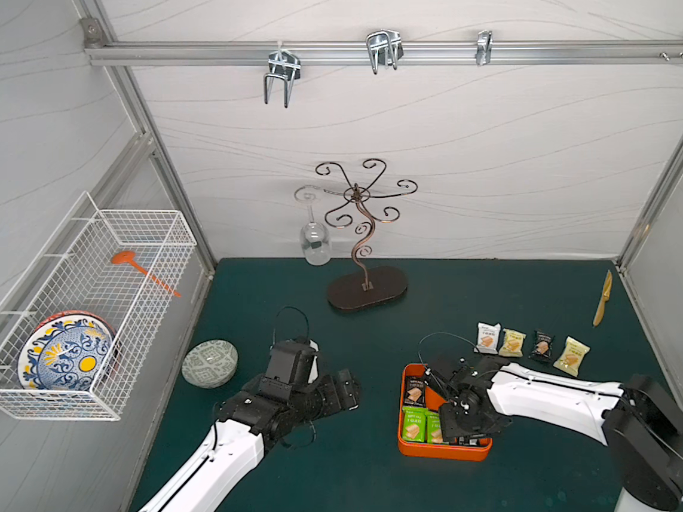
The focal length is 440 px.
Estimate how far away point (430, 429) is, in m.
0.890
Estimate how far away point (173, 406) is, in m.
0.963
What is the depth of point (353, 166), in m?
0.981
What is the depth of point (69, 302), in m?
0.701
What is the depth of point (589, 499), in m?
0.832
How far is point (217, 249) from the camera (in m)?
1.231
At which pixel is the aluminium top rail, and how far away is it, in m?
(95, 53), 0.789 m
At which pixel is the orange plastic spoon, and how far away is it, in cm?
(125, 258), 79.4 cm
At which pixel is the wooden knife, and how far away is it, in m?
(599, 316), 1.118 m
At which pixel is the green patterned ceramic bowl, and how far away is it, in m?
(209, 364), 1.002 m
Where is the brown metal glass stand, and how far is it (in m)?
(360, 292), 1.149 m
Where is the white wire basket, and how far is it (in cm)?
(74, 328), 62.4 cm
